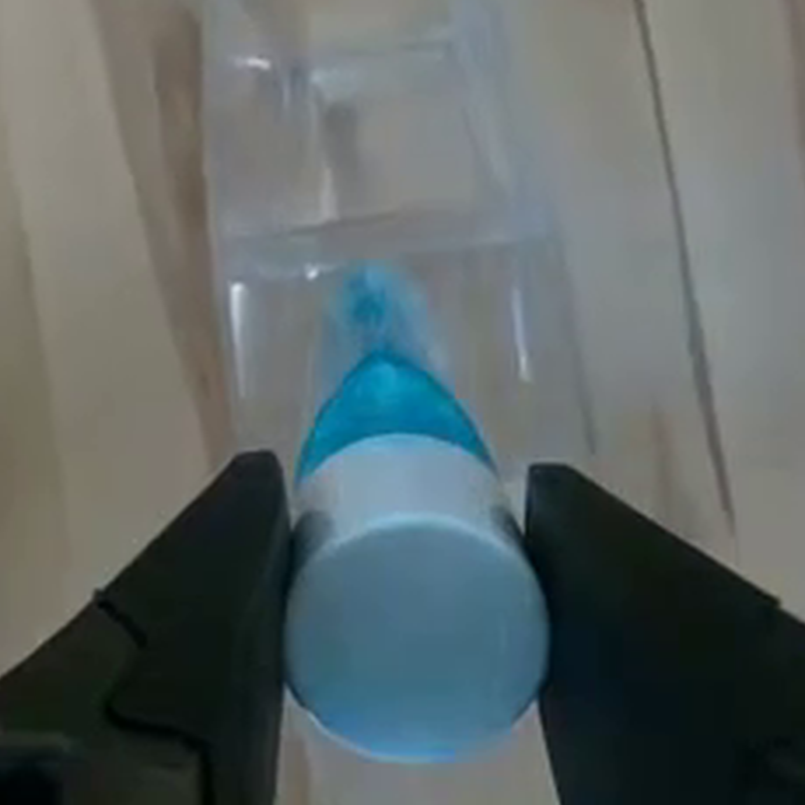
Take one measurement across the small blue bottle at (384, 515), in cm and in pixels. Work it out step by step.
Actual size ≈ 1.8 cm
Endpoints: (299, 510), (509, 524)
Size in the image = √((509 − 299)² + (524 − 510)²) = 210 px
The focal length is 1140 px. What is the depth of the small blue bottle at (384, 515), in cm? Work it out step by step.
Distance = focal length × actual size / size in the image = 1140 × 1.8 / 210 = 9.8 cm
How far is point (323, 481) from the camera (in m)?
0.10
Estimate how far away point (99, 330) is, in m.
0.31
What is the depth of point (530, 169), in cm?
28.9
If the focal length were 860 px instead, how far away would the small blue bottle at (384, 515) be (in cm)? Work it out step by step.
Distance = focal length × actual size / size in the image = 860 × 1.8 / 210 = 7.4 cm
